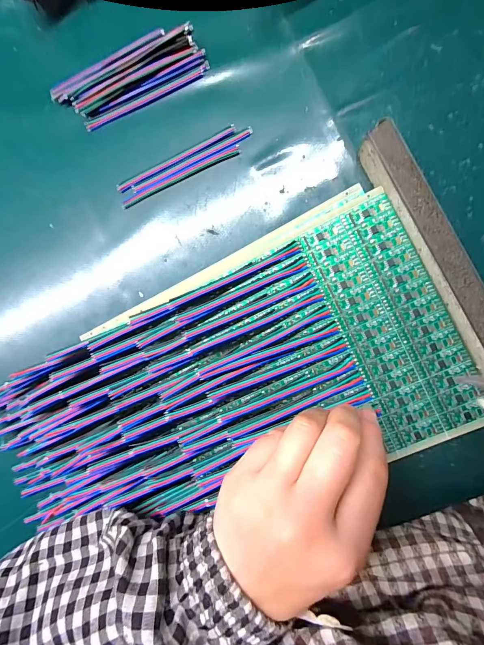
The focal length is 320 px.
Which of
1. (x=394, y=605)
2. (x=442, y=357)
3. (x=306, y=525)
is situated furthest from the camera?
(x=394, y=605)

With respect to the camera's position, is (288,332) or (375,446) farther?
(288,332)

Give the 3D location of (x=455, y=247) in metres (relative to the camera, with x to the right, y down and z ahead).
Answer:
(0.126, -0.044, 0.191)

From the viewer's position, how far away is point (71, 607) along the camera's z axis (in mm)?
190

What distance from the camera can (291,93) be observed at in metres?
0.231

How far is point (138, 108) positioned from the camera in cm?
24.8

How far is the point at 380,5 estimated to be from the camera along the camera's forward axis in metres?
0.223

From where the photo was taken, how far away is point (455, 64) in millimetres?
218

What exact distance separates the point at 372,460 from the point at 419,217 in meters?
0.142

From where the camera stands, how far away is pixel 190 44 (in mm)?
236

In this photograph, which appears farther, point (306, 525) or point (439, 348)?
point (439, 348)

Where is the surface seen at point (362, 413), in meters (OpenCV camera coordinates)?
(0.074, 0.056, 0.200)

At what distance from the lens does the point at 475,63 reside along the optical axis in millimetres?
216

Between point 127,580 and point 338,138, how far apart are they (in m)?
0.298

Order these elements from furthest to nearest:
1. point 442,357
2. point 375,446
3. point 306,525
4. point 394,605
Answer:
point 394,605 → point 442,357 → point 375,446 → point 306,525

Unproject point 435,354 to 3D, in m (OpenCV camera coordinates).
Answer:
(0.123, 0.021, 0.207)

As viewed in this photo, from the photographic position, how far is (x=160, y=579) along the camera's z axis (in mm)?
168

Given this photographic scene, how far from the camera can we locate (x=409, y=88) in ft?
0.725

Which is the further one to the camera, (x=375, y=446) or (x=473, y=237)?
(x=473, y=237)

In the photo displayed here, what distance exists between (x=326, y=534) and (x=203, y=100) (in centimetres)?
28.4

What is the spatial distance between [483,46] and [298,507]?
306 millimetres

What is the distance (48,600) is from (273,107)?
358mm

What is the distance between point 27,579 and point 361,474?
0.226 meters
